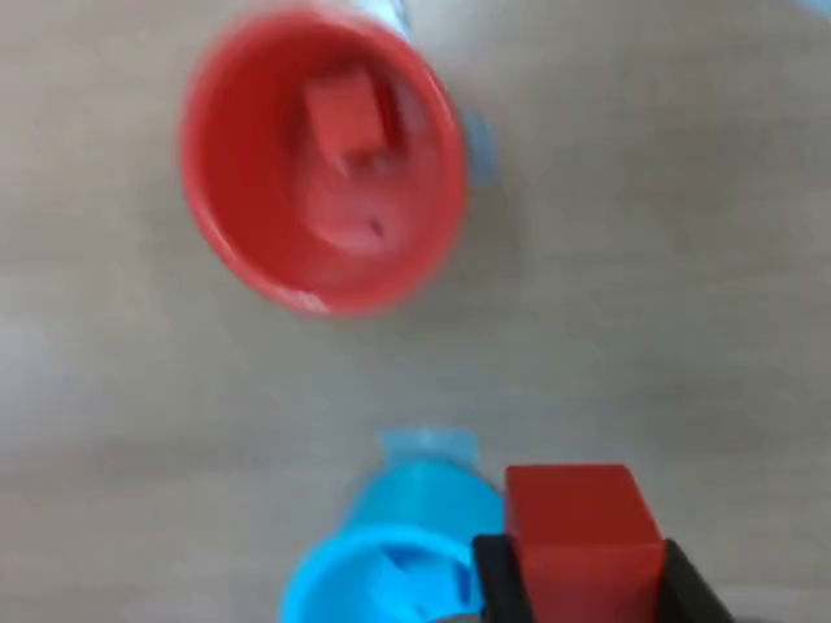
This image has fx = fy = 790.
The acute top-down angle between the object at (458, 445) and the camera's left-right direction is 0 deg.
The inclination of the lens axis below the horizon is 71 deg.
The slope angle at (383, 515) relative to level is 81 deg.
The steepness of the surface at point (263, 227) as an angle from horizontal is 89 deg.
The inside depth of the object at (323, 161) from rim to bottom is 7.0 cm.
